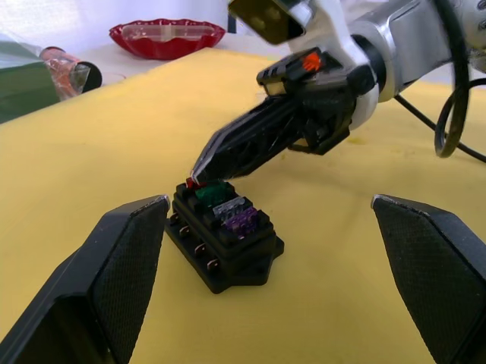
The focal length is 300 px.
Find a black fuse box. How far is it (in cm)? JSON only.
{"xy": [228, 259], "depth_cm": 15.8}
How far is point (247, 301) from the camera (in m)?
0.158
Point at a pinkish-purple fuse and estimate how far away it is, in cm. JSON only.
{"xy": [241, 224], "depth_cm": 16.0}
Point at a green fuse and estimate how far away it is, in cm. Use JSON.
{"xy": [213, 195], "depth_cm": 18.1}
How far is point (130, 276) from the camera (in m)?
0.070
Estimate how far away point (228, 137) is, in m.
0.180
